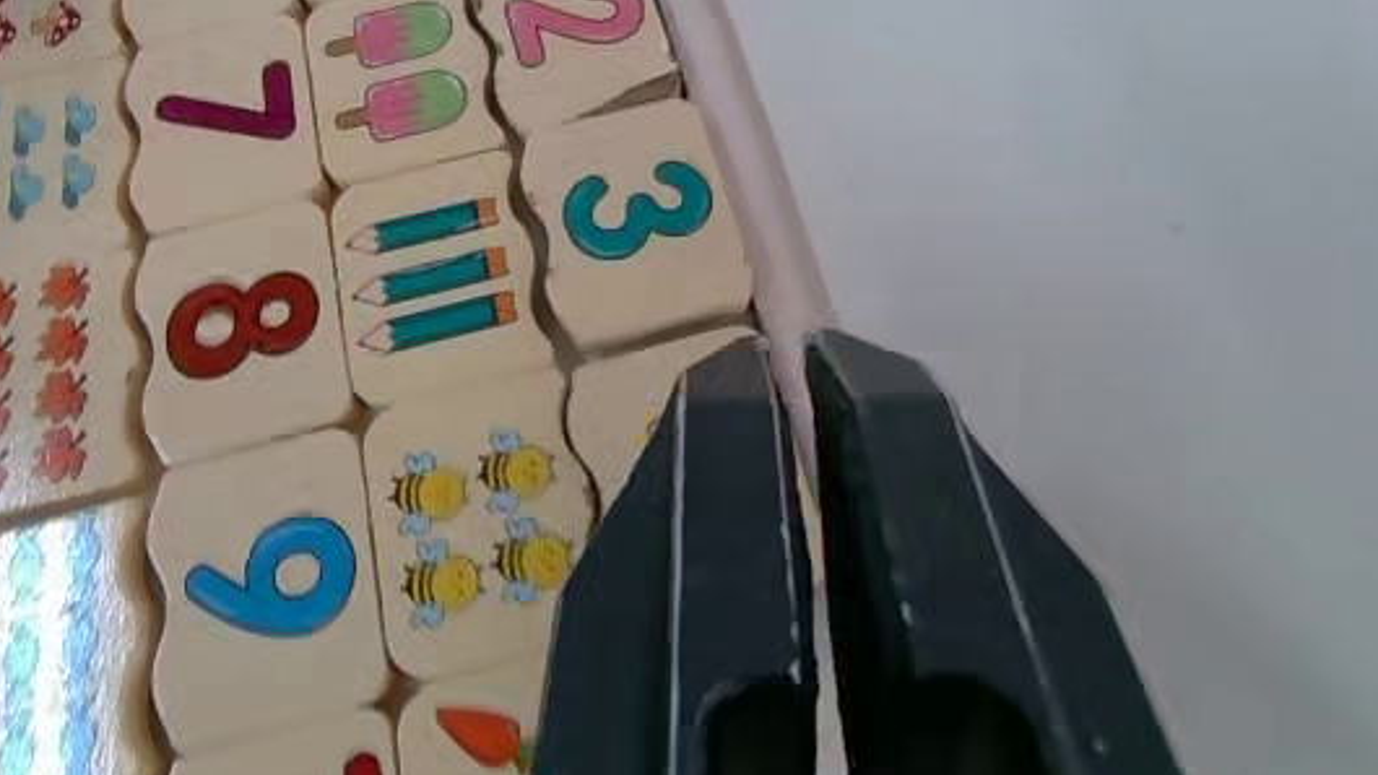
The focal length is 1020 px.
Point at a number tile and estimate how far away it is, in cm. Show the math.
Position in the image: (625, 191)
Edge pixels: (548, 246), (727, 200)
Size in the image = sqrt((727 - 548)^2 + (246 - 200)^2) = 185 px
Actual size ≈ 2.6 cm
Depth = focal length * actual size / size in the image = 1020 * 2.6 / 185 = 14.3 cm
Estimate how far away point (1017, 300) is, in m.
0.138
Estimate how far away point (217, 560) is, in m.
0.127
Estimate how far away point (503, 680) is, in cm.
12.0
